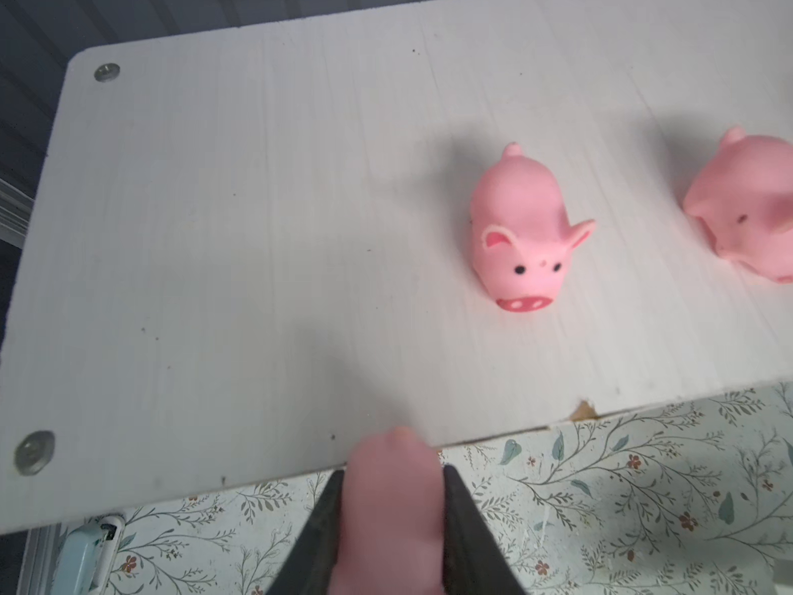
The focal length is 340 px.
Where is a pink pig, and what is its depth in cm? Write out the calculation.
Pixel: (528, 239)
Endpoints: (473, 196), (567, 272)
Size in pixels = √((567 - 473)² + (272 - 196)²) = 121 px
Actual size ≈ 3.7 cm
Distance from the camera = focal length × actual size / size in pixels = 340 × 3.7 / 121 = 10.4 cm
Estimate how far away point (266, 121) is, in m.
0.152
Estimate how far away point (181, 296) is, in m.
0.124
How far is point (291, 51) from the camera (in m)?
0.167
